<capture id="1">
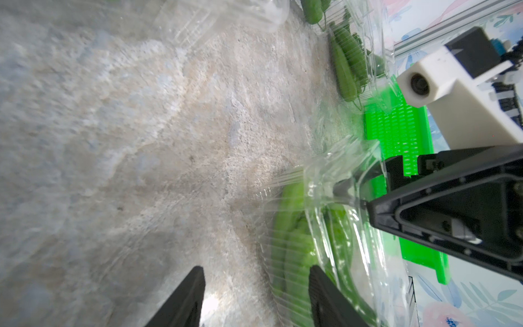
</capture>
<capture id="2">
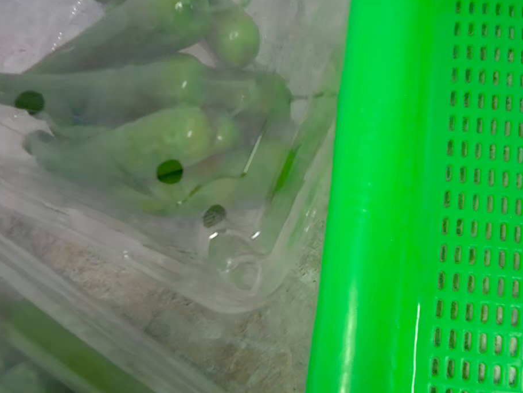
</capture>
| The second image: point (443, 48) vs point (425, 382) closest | point (425, 382) |
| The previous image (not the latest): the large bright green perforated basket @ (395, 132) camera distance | 35.4 cm |
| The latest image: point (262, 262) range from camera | 17.7 cm |
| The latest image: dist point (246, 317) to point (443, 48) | 15.0 cm |
